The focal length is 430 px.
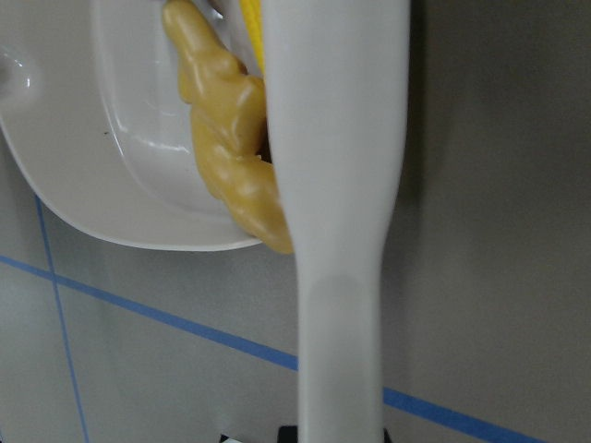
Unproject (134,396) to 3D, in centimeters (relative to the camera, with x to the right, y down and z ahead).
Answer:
(-15.7, 17.1, 41.2)

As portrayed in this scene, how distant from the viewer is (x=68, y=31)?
0.279 m

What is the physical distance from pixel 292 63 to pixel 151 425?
39.7 centimetres

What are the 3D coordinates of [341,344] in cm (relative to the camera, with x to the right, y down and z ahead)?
(1.2, 3.2, 11.1)

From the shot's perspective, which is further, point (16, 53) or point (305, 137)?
point (16, 53)

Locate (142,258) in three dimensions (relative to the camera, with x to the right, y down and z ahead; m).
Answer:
(-0.126, 0.032, 0.350)

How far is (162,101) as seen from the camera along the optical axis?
0.904 feet

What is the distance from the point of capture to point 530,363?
176mm

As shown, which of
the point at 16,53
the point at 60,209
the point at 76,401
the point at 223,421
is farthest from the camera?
the point at 76,401

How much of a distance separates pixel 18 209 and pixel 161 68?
1.109 feet

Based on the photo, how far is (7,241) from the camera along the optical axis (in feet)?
1.772

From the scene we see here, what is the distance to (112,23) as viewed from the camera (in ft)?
0.927

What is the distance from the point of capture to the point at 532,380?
177 millimetres

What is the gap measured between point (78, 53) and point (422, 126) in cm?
23.5

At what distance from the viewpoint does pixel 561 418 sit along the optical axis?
0.567ft

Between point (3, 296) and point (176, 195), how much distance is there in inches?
19.42

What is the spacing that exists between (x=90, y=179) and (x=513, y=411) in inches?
10.29

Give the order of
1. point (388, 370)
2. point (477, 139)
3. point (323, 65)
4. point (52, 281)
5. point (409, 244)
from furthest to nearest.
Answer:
1. point (52, 281)
2. point (388, 370)
3. point (409, 244)
4. point (477, 139)
5. point (323, 65)

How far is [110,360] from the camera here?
0.428 m

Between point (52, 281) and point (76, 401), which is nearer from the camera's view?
point (52, 281)

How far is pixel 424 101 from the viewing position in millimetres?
180

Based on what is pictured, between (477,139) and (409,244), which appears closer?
(477,139)
